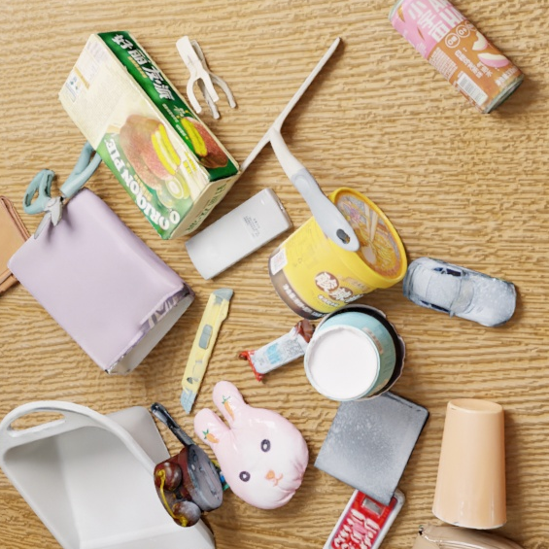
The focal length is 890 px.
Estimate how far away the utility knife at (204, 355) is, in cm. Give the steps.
Opposite edges: (227, 288), (182, 408)
Actual size parallel to the image plane: about 16.1 cm
Size in the image = sqrt((227 - 182)^2 + (408 - 288)^2) = 128 px
Depth = focal length * actual size / size in the image = 890 * 16.1 / 128 = 111.9 cm
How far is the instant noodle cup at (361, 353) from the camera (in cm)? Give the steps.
Opposite edges: (305, 353), (405, 353)
Actual size parallel to the image plane: about 10.9 cm
Size in the image = 405 - 305 = 100 px
Depth = focal length * actual size / size in the image = 890 * 10.9 / 100 = 97.0 cm
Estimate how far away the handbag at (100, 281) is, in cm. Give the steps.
Opposite edges: (42, 218), (162, 337)
Actual size parallel to the image plane: about 21.2 cm
Size in the image = sqrt((162 - 42)^2 + (337 - 218)^2) = 169 px
Depth = focal length * actual size / size in the image = 890 * 21.2 / 169 = 111.6 cm
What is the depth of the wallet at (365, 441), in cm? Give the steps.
Opposite edges: (391, 392), (349, 485)
Actual size parallel to the image plane: about 11.7 cm
Size in the image = sqrt((391 - 349)^2 + (485 - 392)^2) = 102 px
Depth = focal length * actual size / size in the image = 890 * 11.7 / 102 = 102.1 cm
